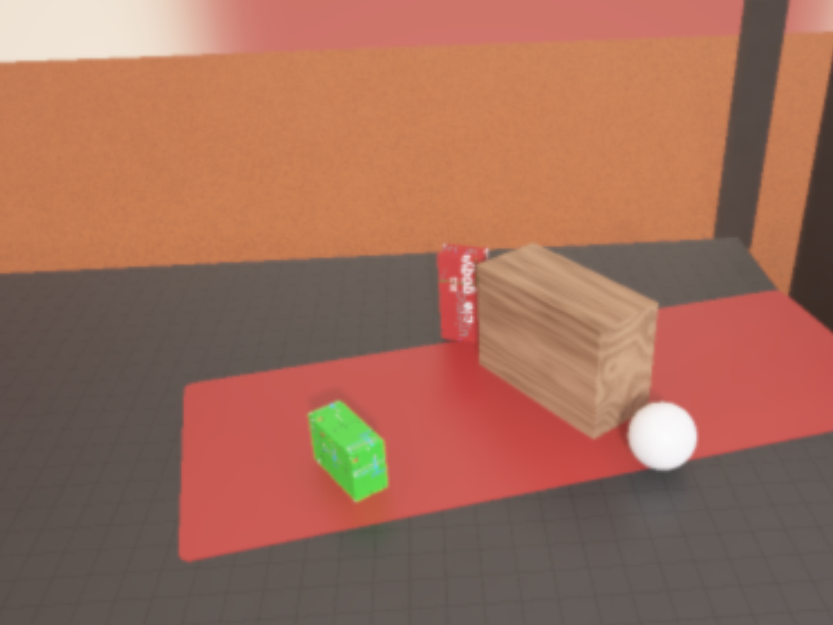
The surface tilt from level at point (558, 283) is 0 deg.
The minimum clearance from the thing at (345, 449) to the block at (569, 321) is 6.9 inches.
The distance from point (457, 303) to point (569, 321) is 7.4 inches.
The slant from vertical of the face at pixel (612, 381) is 0 deg.
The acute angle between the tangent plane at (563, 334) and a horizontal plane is 90 deg.
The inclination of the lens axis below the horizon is 30 deg.
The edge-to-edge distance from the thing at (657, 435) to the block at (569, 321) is 1.2 inches.
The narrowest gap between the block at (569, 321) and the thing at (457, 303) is 1.1 inches.
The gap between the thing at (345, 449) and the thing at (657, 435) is 8.2 inches.
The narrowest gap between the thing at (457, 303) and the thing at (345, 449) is 7.8 inches.
